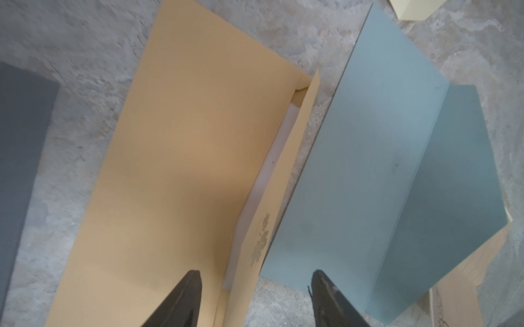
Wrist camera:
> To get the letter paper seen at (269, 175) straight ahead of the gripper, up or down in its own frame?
For pointing at the letter paper seen at (269, 175), the required vertical shift in gripper coordinates is up.
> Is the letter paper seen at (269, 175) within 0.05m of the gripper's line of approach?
yes
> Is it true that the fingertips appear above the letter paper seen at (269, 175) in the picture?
No.
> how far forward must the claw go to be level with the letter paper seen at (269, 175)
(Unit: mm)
The gripper's remaining advance to be level with the letter paper seen at (269, 175) is 55mm.
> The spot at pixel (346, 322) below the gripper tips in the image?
Yes.
